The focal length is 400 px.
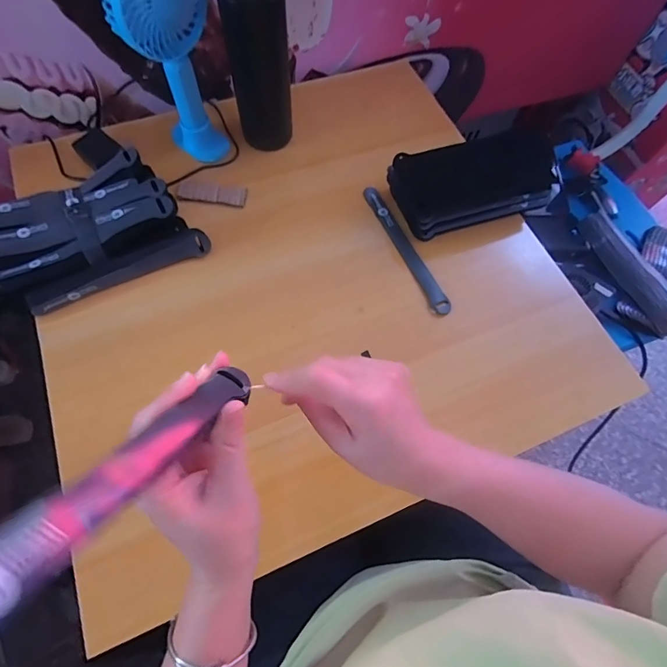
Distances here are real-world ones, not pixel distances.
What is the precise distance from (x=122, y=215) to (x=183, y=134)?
0.585 feet

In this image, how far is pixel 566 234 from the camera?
632mm

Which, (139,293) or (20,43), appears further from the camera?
(20,43)

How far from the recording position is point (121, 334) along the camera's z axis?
16.83 inches

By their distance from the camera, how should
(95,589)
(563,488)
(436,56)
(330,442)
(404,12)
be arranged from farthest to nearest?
(436,56)
(404,12)
(95,589)
(563,488)
(330,442)

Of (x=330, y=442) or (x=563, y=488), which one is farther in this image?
(x=563, y=488)

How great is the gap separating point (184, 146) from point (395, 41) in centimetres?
41.6

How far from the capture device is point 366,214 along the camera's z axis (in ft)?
1.710

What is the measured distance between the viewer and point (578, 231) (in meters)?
0.631

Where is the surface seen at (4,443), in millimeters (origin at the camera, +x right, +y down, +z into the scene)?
(-711, 237, 868)

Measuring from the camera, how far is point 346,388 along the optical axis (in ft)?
0.791

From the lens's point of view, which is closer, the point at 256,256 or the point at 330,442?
the point at 330,442

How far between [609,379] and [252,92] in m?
0.556

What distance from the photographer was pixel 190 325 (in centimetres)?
45.8

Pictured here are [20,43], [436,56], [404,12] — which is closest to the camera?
[20,43]

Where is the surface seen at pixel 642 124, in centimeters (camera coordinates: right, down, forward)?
(61.0, -41.3, 79.4)

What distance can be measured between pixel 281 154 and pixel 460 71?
46.6 cm

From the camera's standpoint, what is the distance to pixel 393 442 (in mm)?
254

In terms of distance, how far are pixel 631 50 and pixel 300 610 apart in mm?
1444

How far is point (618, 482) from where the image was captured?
975 mm

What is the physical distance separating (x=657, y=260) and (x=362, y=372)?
25.49 inches

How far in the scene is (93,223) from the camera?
45.5cm

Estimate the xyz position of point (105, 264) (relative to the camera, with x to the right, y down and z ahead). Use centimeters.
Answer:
(-25.8, -7.8, 45.3)
